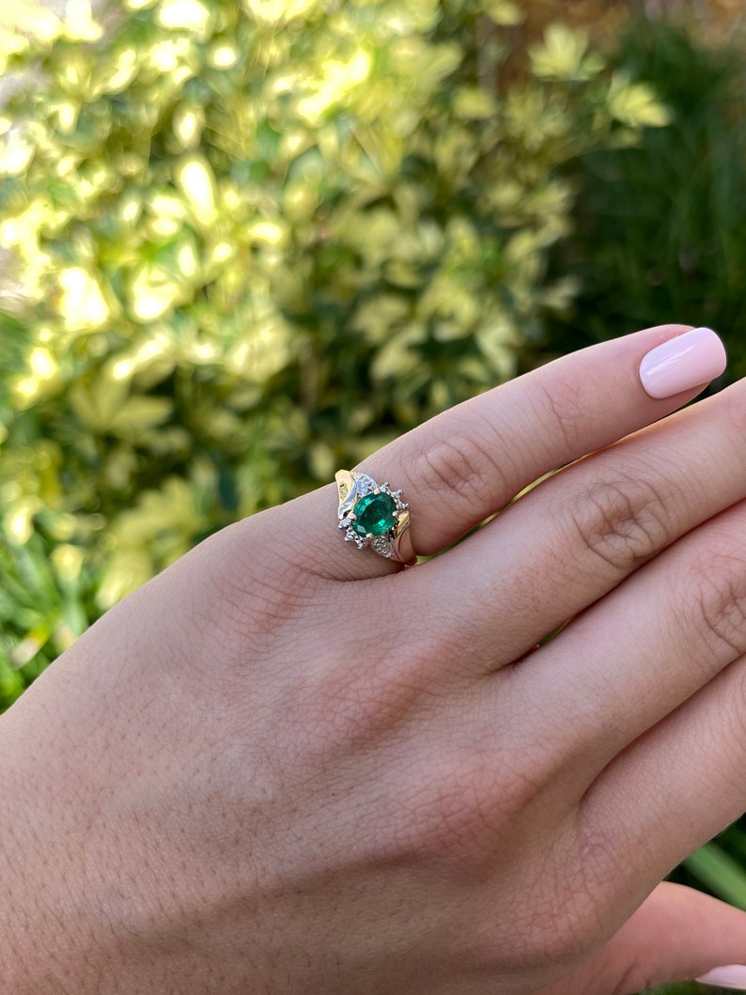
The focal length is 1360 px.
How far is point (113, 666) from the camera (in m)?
0.206
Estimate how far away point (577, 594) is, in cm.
20.8
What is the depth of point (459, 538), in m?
0.216
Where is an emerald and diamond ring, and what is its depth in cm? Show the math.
Pixel: (374, 517)
Edge pixels: (337, 471), (411, 564)
Span in the image = √((411 − 337)² + (564 − 471)²) = 119 px
Actual span ≈ 1.8 cm
Depth = focal length × actual span ÷ span in the image = 1360 × 1.8 ÷ 119 = 20.6 cm
